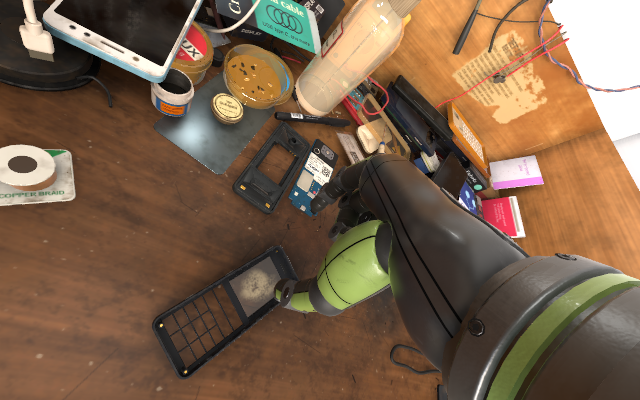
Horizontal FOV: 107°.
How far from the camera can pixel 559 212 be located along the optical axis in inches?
17.98

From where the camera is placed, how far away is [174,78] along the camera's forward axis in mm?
227

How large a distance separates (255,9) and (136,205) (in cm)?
25.7

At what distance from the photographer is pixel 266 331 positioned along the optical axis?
8.89 inches

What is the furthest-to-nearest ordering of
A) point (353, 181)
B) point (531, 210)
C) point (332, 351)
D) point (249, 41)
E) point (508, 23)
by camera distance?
point (531, 210), point (508, 23), point (249, 41), point (332, 351), point (353, 181)

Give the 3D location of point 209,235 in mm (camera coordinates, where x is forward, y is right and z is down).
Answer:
(222, -102, 33)

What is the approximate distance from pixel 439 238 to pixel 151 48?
0.844 feet

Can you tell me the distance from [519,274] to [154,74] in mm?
258

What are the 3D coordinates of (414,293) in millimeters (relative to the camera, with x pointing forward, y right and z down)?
(74, 29, 29)

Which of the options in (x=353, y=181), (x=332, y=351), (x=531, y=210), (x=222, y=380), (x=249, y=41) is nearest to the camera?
(x=353, y=181)

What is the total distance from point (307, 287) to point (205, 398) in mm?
144

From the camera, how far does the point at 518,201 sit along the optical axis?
0.522 metres

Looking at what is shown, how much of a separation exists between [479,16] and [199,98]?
42.2 cm

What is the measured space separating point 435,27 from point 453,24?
0.026 m

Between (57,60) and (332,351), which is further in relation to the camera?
(332,351)

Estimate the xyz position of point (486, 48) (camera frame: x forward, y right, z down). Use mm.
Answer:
(397, 275, -251)

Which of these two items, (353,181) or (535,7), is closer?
(353,181)

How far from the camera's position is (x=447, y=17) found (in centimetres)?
37.4

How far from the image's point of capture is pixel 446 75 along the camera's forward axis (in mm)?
446

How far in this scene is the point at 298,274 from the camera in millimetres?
263

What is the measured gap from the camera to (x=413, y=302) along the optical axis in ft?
0.244

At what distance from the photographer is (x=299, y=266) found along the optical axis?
0.876 feet

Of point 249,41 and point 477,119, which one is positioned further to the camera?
point 477,119
